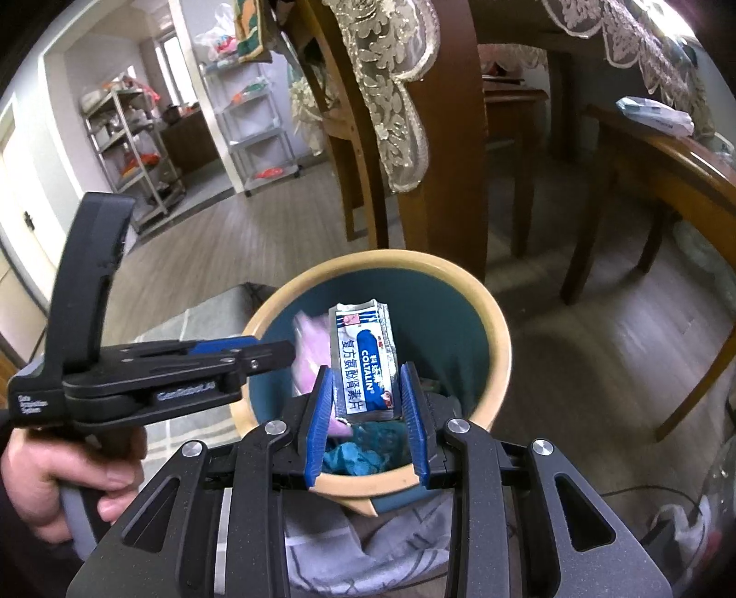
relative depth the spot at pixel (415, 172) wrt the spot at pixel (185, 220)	-126.3 cm.
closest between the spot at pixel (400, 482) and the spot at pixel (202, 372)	The spot at pixel (202, 372).
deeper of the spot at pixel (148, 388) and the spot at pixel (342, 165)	The spot at pixel (342, 165).
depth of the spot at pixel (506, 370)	19.3 cm.
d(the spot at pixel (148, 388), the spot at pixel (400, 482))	15.3 cm.
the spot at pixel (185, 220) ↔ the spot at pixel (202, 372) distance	193.1 cm.
